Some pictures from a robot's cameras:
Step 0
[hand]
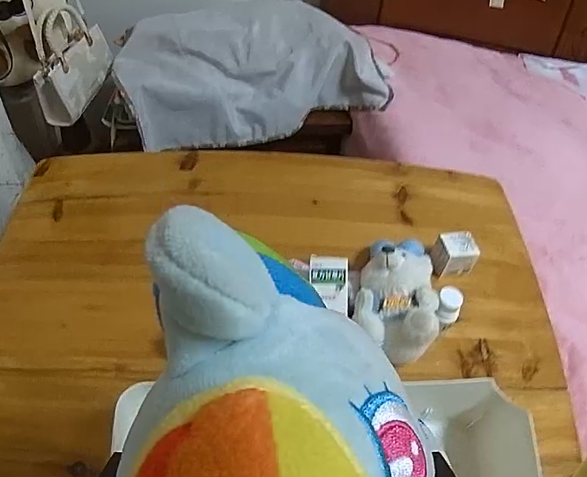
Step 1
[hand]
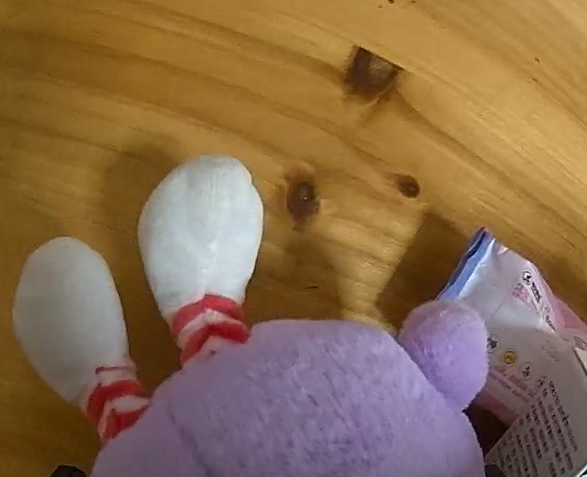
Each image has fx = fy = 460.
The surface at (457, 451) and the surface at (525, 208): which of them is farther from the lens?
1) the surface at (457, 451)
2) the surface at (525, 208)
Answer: 2
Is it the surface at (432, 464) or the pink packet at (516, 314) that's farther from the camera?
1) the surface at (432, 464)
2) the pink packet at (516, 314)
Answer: 2
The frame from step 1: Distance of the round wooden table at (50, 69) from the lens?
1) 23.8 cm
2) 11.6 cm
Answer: 2
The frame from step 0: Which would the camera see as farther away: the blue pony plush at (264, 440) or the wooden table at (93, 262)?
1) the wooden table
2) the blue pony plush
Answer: 1
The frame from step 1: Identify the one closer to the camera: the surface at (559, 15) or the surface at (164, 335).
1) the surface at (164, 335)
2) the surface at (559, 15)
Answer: 1
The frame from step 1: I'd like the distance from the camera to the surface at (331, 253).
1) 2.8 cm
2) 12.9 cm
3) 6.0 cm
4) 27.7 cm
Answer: 2
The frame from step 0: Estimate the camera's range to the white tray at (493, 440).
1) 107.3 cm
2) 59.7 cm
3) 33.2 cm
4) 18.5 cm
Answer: 3
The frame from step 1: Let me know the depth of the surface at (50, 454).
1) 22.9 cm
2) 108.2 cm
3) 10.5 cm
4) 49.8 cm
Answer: 3
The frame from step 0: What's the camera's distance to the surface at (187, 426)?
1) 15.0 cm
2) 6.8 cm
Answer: 2
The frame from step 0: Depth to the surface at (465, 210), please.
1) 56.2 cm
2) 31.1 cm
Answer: 1
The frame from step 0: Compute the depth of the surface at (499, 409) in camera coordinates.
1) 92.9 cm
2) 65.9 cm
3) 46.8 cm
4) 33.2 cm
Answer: 4
